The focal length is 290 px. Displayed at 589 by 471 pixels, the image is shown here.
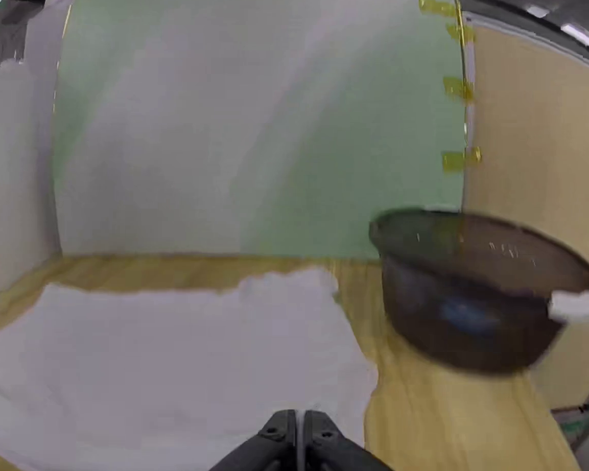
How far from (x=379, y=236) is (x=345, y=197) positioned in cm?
29.6

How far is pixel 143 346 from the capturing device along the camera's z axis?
0.364 m

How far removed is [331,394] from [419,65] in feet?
2.272

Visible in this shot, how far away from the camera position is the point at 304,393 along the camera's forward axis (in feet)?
0.939

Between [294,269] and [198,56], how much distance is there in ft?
1.890

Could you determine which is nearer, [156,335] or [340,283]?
[156,335]

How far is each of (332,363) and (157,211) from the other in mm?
590

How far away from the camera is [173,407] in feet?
0.861

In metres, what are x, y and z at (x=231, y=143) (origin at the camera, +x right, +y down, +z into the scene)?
(-0.145, -0.216, 0.654)

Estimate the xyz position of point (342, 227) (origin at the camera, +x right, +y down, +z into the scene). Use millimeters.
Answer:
(109, -19, 660)

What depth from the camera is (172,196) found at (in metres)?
0.691

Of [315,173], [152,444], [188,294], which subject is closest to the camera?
[152,444]

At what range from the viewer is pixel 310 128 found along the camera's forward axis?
630 mm

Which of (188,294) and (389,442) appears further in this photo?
(188,294)

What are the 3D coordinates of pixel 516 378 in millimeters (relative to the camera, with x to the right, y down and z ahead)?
(301, 178, 281)

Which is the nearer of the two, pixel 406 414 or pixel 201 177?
pixel 406 414

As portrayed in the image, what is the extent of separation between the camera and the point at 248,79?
62.4cm

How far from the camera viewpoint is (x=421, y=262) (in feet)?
0.944

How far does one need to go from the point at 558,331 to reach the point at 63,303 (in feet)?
2.792

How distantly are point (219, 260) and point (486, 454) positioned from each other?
636mm

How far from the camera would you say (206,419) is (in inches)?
9.82

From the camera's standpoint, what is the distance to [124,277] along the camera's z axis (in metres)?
0.604

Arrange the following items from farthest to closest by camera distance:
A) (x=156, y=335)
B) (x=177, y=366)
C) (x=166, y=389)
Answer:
(x=156, y=335) > (x=177, y=366) > (x=166, y=389)
